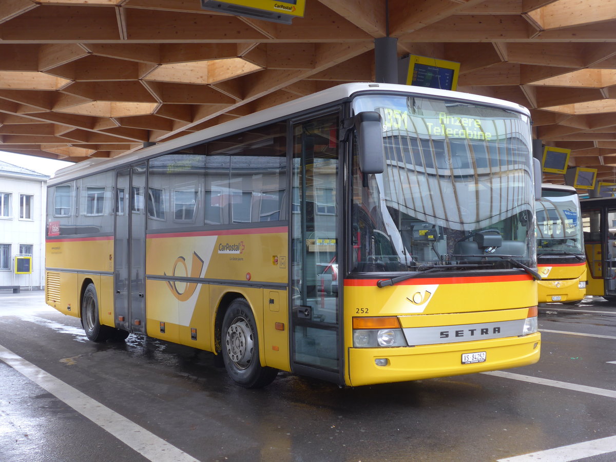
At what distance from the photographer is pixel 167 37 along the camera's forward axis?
1067cm

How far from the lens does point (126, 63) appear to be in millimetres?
13703

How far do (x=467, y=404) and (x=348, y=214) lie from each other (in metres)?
2.59

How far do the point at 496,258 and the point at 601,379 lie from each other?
295 centimetres

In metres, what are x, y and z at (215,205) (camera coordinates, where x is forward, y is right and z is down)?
(8.34, -1.22, -0.34)

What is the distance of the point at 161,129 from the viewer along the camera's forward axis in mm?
19125

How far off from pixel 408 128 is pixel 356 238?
119cm

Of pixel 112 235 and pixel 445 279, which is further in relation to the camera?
pixel 112 235

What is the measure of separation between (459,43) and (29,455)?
1139cm

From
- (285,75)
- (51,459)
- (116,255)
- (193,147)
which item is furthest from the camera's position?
(285,75)

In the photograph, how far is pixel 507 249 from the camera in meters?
6.50

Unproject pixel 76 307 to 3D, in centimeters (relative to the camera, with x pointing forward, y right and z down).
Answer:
(1279, -469, 156)

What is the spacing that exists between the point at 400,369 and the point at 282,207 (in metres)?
2.23

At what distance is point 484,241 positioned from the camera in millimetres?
6324

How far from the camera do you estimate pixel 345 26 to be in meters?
10.9

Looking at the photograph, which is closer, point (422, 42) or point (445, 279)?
point (445, 279)

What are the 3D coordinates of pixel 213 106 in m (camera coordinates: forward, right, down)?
(16.97, -2.53, -3.35)

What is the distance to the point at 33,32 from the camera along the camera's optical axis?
1051 centimetres

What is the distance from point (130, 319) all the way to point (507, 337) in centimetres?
650

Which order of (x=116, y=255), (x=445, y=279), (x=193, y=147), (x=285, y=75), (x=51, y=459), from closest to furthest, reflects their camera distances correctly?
(x=51, y=459) < (x=445, y=279) < (x=193, y=147) < (x=116, y=255) < (x=285, y=75)

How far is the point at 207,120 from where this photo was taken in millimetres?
19062

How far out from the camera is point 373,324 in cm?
591

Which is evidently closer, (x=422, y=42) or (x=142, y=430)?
(x=142, y=430)
